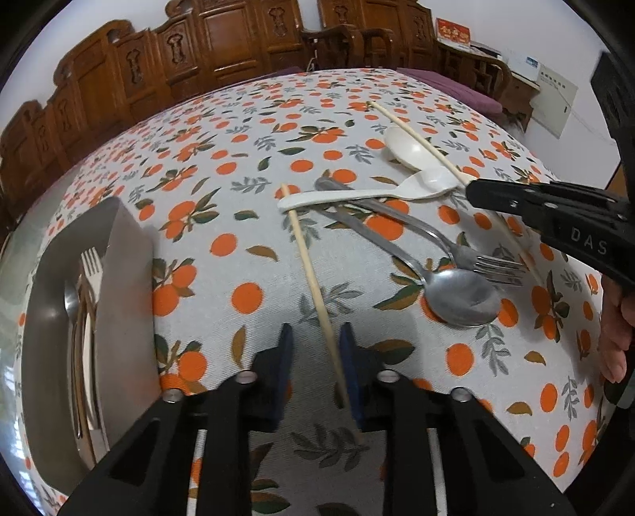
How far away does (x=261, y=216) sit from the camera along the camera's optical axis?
0.181m

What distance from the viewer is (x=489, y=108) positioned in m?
0.663

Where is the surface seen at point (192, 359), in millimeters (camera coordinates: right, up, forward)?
(-74, -53, 125)

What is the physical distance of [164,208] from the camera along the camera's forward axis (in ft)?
0.650

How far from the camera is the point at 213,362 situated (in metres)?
0.124

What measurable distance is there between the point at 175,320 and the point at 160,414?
0.096 metres

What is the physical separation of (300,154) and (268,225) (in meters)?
0.098

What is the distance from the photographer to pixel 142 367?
10.3 centimetres

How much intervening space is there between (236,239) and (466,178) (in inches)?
6.74

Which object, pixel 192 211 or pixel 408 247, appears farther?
pixel 192 211

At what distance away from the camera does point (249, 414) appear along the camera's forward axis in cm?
6.3

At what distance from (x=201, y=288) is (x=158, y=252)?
62mm

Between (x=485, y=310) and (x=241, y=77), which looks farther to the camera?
(x=241, y=77)

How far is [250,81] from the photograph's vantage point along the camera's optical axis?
800 millimetres

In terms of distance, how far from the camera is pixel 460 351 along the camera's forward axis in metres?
0.119

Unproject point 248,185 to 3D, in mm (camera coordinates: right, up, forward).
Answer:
(-61, 76, 204)

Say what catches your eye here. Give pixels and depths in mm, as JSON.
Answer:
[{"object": "wooden chopstick", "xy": [314, 286], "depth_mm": 147}, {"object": "smaller white spoon", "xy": [417, 187], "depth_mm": 186}, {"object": "metal fork", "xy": [488, 262], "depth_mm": 149}, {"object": "metal tray", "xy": [123, 278], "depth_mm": 115}]
